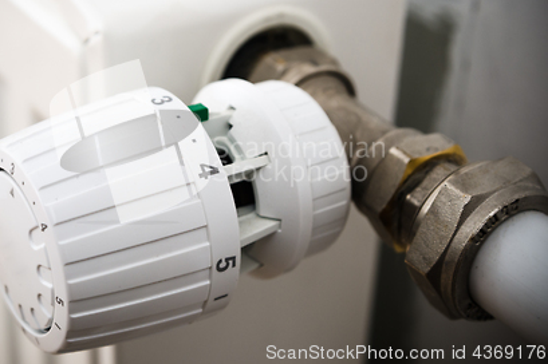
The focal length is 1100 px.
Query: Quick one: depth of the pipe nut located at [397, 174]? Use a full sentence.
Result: The pipe nut located at [397, 174] lies at roughly 10.5 inches from the camera.
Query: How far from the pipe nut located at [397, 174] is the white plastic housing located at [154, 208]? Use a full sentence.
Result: The white plastic housing located at [154, 208] and the pipe nut located at [397, 174] sit about 2.6 inches from each other.
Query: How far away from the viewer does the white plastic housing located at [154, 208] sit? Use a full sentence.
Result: The z-distance from the camera to the white plastic housing located at [154, 208] is 9.1 inches.
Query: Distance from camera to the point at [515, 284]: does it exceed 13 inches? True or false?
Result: False
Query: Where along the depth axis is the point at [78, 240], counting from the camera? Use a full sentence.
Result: Measured from the camera, the point at [78, 240] is 9.0 inches away.
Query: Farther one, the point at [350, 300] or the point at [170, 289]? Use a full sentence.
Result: As for the point at [350, 300] and the point at [170, 289], the farther away is the point at [350, 300].
